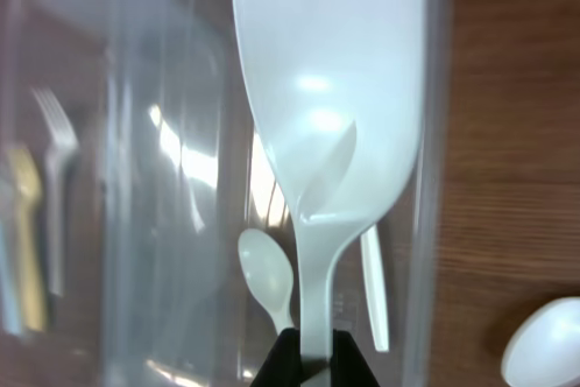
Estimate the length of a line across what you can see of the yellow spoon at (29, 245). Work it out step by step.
True span ~ 16.1 cm
Endpoints: (22, 146), (36, 330)
Span in pixels = sqrt((36 - 22)**2 + (330 - 146)**2) = 185 px
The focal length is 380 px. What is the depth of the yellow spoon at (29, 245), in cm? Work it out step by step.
Depth = focal length * true span / span in pixels = 380 * 16.1 / 185 = 33.1 cm
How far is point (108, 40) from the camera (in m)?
0.296
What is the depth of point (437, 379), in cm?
22.1
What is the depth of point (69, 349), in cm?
31.3
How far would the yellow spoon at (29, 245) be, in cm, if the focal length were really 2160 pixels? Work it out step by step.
Depth = focal length * true span / span in pixels = 2160 * 16.1 / 185 = 188.0 cm
